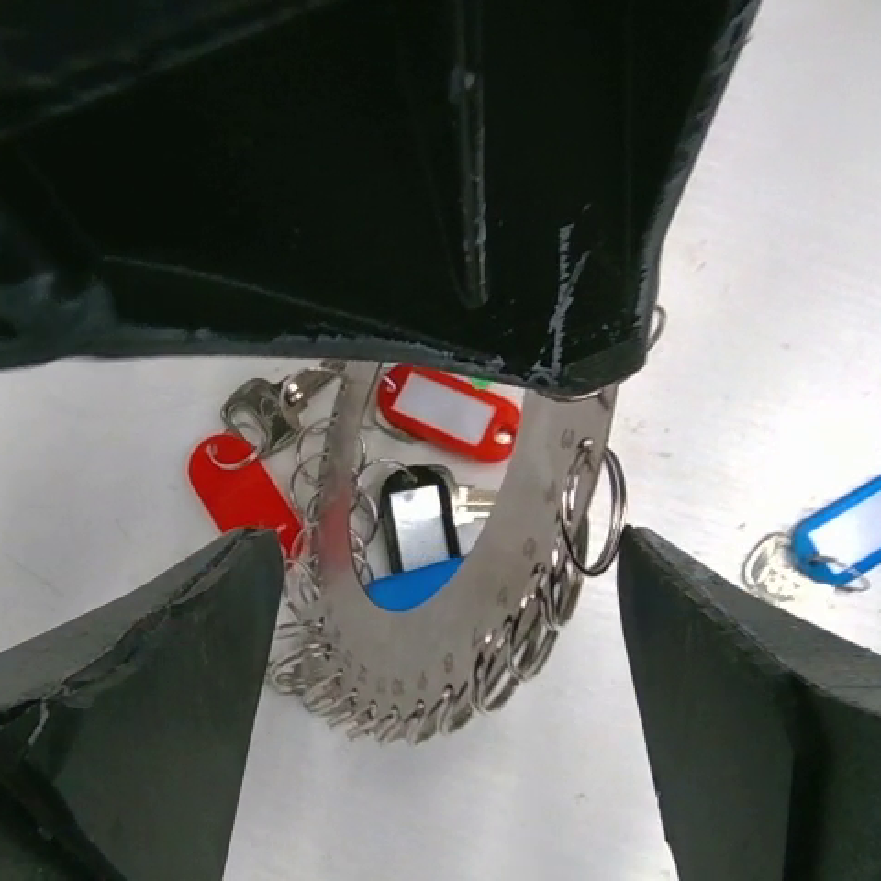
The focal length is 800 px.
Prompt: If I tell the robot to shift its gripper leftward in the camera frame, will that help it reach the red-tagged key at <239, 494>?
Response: Yes.

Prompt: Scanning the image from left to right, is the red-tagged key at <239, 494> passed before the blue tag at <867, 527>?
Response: Yes.

